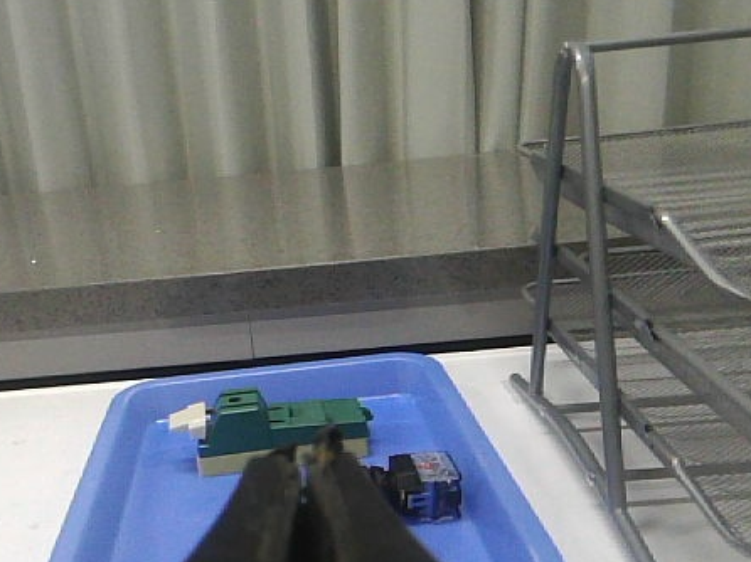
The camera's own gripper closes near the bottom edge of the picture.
1. How far to the left or right of where the gripper is pointing is the blue block at pixel [421, 485] in centimetres? Digits only. Count right as positive.
7.6
2. How far off is the blue block at pixel [421, 485] from whoever took this picture in centimetres? Digits only.
48.2
